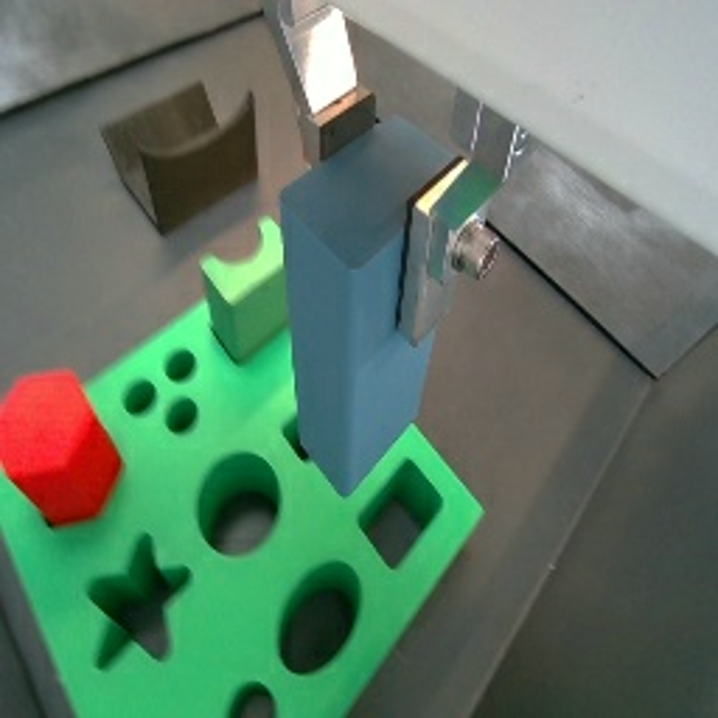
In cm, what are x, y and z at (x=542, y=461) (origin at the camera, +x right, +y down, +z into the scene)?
(16.2, 6.3, 37.0)

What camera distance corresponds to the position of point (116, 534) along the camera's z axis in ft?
0.86

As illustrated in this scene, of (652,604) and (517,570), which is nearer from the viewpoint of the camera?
(652,604)

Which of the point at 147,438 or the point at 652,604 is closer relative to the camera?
the point at 652,604

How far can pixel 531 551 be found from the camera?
1.096 feet

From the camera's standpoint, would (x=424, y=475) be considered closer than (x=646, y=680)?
No

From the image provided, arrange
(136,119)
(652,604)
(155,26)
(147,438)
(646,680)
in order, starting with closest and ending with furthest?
(646,680) → (652,604) → (147,438) → (136,119) → (155,26)

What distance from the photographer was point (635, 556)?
0.27 metres

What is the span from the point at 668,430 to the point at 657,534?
9.8 centimetres

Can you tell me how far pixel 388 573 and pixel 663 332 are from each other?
33.3 cm

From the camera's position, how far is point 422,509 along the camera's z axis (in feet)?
1.05

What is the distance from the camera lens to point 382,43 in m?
0.56

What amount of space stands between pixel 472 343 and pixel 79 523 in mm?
331

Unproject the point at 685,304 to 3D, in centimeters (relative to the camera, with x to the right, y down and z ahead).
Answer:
(31.5, -4.1, 40.8)

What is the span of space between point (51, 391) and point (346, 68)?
0.702 feet

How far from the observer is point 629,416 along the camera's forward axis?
0.40 m

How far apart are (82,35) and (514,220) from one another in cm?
53.2

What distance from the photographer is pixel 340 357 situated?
0.14m

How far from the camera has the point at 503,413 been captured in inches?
15.21

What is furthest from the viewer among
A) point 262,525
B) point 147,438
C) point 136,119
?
point 136,119

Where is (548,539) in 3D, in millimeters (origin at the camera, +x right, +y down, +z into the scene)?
(154, 104, 340)

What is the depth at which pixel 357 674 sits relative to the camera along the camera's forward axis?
0.24m

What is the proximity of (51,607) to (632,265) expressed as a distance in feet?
1.68
